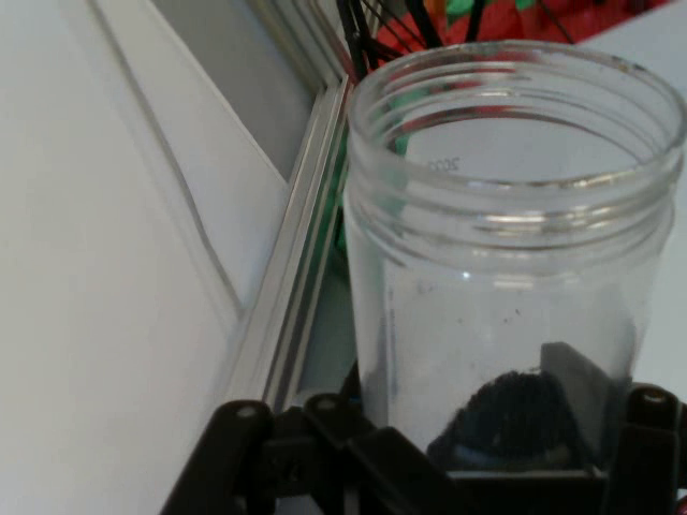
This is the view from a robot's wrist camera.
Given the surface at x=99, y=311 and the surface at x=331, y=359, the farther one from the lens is the surface at x=331, y=359.
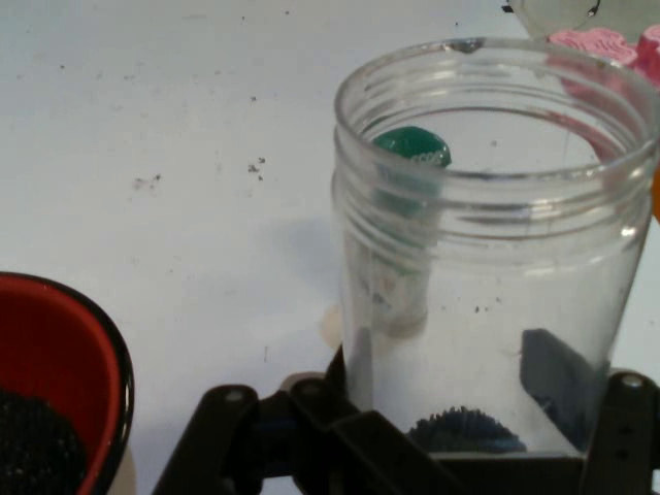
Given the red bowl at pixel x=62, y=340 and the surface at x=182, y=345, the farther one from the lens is the surface at x=182, y=345.
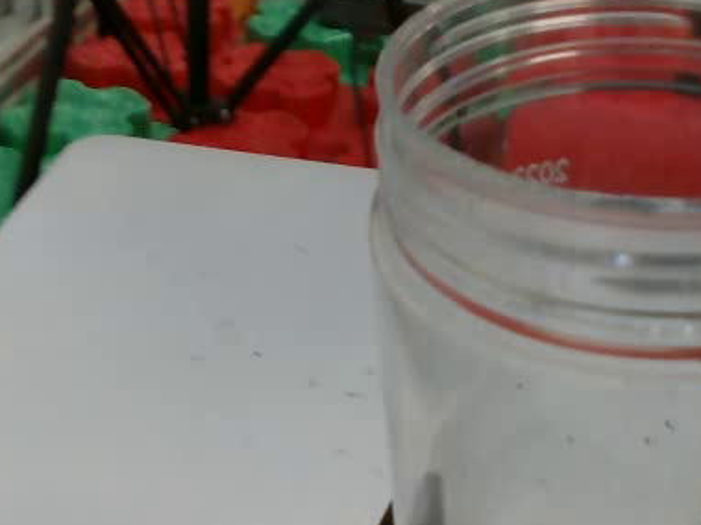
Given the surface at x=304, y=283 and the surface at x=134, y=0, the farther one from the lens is the surface at x=134, y=0.
